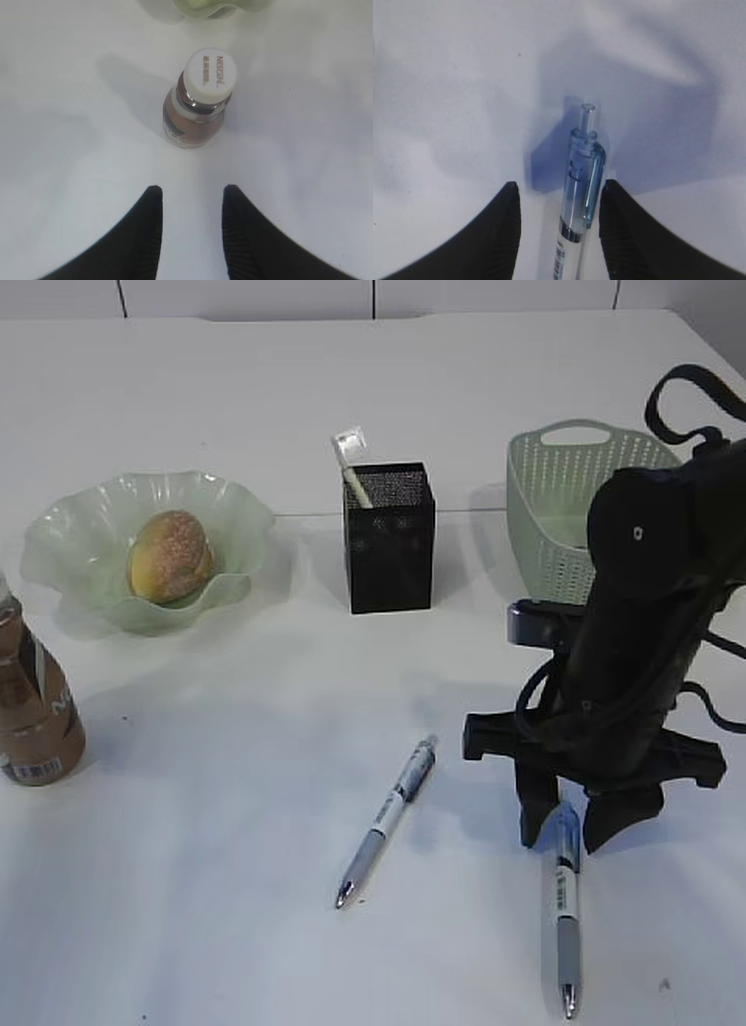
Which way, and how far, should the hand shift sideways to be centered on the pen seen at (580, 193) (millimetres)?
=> right by 10 mm
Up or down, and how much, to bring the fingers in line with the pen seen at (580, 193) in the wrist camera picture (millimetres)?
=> down by 2 mm
